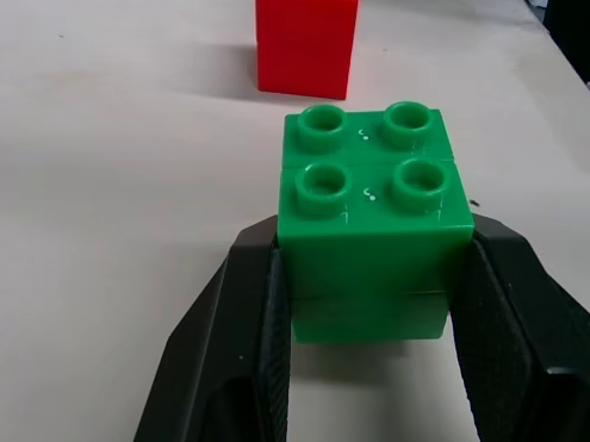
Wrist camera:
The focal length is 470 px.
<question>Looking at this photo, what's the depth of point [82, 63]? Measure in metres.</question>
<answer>~0.174 metres.</answer>
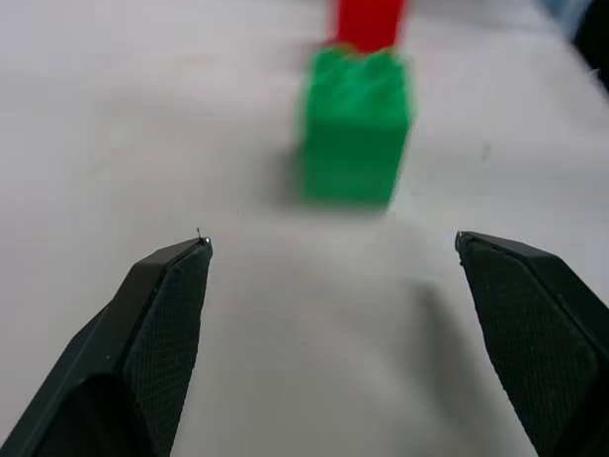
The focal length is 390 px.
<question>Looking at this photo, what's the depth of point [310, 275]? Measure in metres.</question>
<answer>~0.120 metres.</answer>
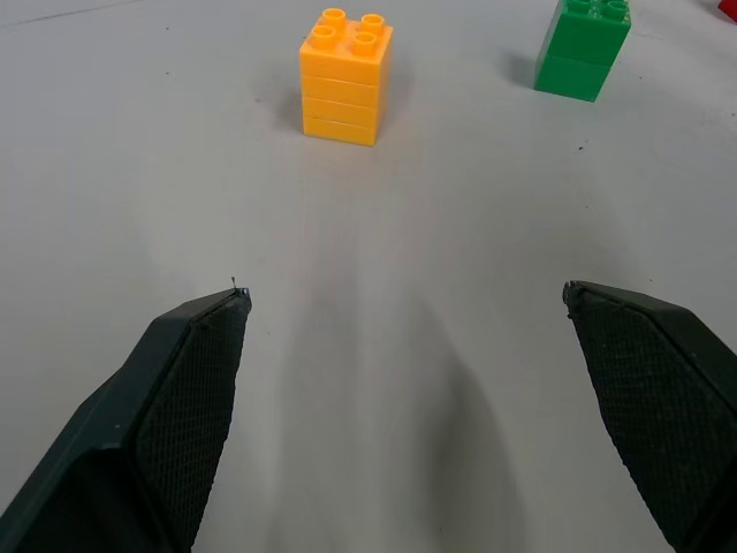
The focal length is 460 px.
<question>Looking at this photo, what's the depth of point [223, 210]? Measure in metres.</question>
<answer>~0.169 metres.</answer>
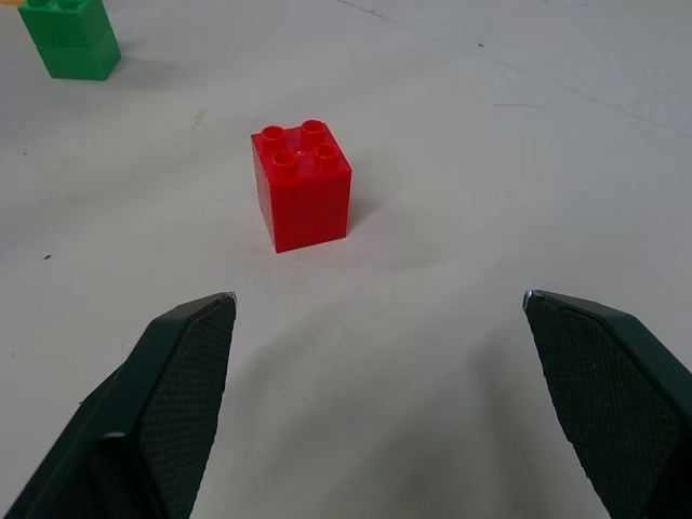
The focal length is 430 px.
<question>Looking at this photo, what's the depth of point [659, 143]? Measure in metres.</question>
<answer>~0.227 metres.</answer>
